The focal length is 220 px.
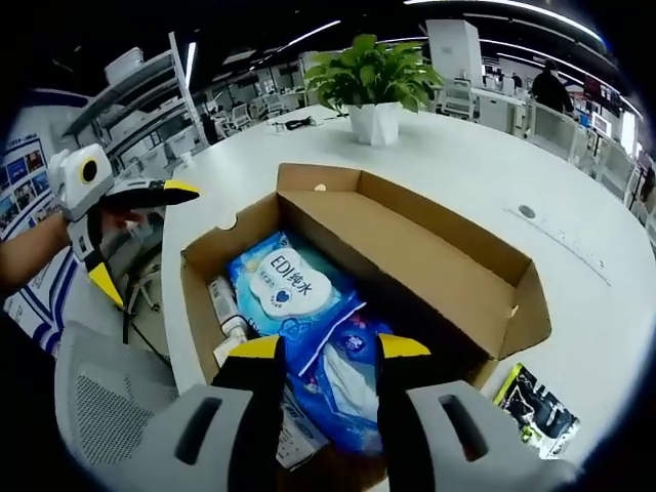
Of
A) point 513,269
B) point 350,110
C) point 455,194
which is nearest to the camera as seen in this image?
point 513,269

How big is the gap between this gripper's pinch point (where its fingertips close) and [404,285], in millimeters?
50

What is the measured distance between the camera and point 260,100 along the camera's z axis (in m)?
5.180

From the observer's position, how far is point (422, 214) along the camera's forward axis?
0.275 meters

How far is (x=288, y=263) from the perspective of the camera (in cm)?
25.1

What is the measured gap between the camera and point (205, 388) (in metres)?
0.052

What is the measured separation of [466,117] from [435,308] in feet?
10.655

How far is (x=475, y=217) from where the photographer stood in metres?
0.293

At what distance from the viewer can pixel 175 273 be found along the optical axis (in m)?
0.343

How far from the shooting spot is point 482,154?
0.450 metres

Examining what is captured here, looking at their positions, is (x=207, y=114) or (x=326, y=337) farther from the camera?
(x=207, y=114)

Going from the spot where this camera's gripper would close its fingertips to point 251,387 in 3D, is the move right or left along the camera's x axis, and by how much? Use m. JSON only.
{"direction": "left", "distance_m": 0.038}

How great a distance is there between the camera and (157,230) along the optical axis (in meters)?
1.844

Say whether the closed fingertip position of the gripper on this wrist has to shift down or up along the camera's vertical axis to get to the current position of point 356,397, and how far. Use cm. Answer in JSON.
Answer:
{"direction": "down", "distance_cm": 5.4}

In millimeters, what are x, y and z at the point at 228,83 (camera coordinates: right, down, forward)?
(-2888, -4568, 4446)

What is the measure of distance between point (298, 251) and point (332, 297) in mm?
84

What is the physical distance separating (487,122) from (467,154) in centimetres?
260.1

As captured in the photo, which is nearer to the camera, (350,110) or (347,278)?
(347,278)

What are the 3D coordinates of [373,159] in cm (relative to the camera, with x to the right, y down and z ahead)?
(11.1, -20.6, 49.9)

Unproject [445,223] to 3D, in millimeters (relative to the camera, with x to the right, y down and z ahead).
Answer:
(150, -24, 249)

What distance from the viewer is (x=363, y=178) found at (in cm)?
35.0

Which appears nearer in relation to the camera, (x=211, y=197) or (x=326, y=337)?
(x=326, y=337)

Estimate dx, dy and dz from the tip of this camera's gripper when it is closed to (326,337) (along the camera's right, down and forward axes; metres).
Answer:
(-0.013, 0.023, 0.038)

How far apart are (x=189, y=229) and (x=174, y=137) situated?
1905mm

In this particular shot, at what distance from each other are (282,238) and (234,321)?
0.423ft

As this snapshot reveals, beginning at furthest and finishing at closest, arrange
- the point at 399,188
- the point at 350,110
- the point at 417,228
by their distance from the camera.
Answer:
the point at 350,110 > the point at 399,188 > the point at 417,228

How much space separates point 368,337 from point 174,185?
0.267m
